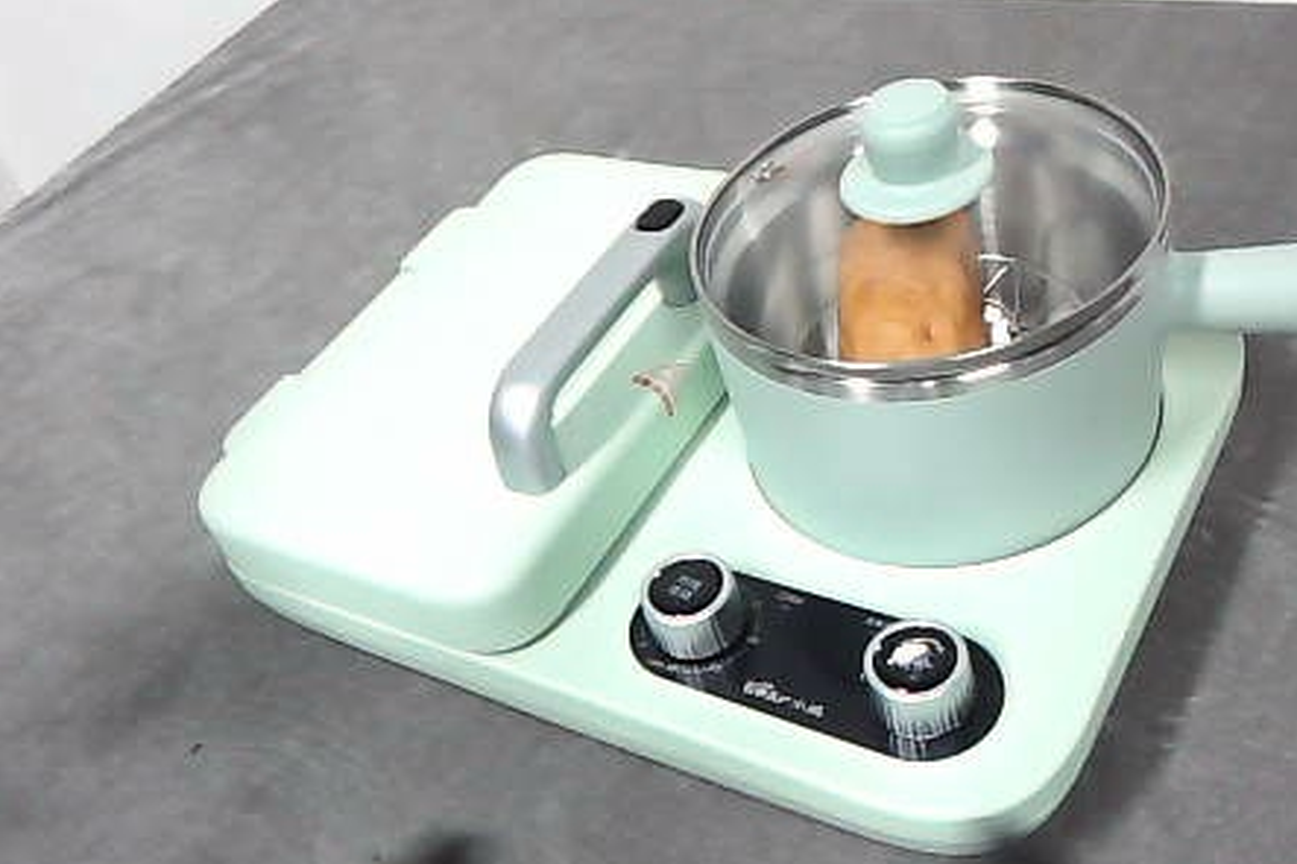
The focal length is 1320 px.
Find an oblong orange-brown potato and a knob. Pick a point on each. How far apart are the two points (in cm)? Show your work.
Oblong orange-brown potato: pixel (911, 285), depth: about 42.9 cm
Knob: pixel (911, 144), depth: about 40.7 cm
Difference in the image plane: about 3.9 cm
Depth difference = 42.9 - 40.7 = 2.2 cm
Distance = sqrt(difference in the image plane^2 + depth difference^2) = sqrt(3.9^2 + 2.2^2) = 4.5 cm
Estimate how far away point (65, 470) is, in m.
0.71
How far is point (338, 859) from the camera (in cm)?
49.9
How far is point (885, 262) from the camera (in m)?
0.43
